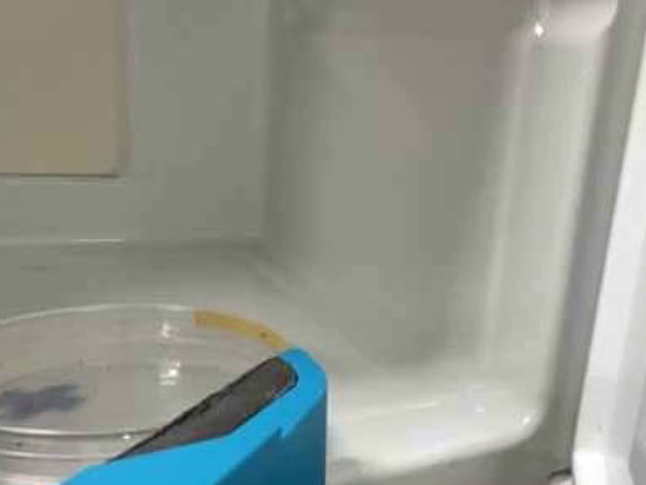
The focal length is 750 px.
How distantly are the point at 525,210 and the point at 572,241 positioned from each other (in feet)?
0.074

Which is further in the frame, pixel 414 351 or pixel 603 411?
pixel 414 351

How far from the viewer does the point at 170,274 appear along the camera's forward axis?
1.310 feet

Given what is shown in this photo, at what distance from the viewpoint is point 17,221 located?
0.417 metres

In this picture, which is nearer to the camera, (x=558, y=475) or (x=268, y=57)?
(x=558, y=475)

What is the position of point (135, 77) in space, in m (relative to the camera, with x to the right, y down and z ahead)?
(-0.098, -0.087, 0.417)

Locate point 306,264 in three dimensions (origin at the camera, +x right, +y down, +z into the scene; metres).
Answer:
(-0.009, 0.012, 0.404)

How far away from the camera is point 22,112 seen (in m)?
0.402

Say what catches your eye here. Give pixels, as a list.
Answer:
- clear dish (58, 339)

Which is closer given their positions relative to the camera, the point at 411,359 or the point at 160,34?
the point at 411,359

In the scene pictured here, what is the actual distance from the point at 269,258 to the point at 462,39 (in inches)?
8.05

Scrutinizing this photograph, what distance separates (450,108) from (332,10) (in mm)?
115

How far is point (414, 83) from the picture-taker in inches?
11.89

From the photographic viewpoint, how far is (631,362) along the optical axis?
0.191 metres

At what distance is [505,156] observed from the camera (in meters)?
0.249

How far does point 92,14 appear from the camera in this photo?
40.1cm

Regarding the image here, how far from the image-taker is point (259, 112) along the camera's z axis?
1.457ft

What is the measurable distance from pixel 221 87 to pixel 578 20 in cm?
25.4
